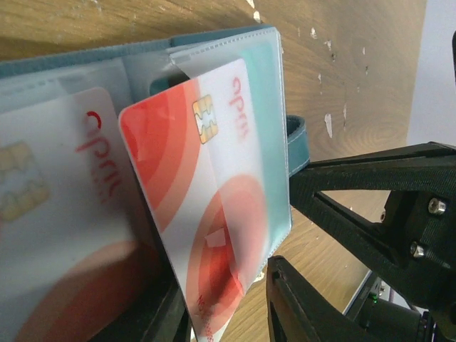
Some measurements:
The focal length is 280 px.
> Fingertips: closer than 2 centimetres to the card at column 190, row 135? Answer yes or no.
No
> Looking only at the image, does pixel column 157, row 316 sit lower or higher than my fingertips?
Lower
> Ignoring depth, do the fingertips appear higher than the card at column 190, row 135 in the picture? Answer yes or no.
No
